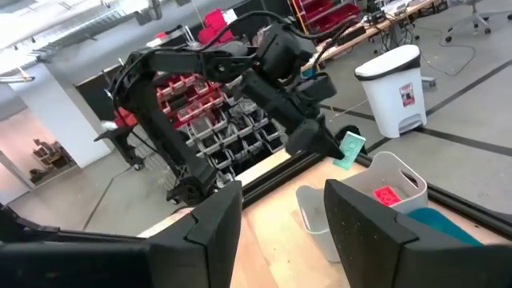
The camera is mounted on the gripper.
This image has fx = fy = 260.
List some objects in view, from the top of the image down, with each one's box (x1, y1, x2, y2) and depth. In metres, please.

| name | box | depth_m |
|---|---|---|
| office chair | [445, 0, 512, 42] | 3.288 |
| white trash can | [354, 45, 426, 138] | 1.884 |
| gray storage bin | [208, 110, 228, 132] | 2.258 |
| gray storage bin | [237, 114, 253, 137] | 2.318 |
| gray storage bin | [190, 115, 213, 139] | 2.261 |
| gray storage bin | [218, 123, 238, 145] | 2.306 |
| gray storage bin | [242, 133, 262, 152] | 2.395 |
| gray storage bin | [225, 141, 249, 161] | 2.380 |
| gray storage bin | [342, 151, 428, 214] | 0.489 |
| gray storage bin | [296, 186, 340, 262] | 0.518 |

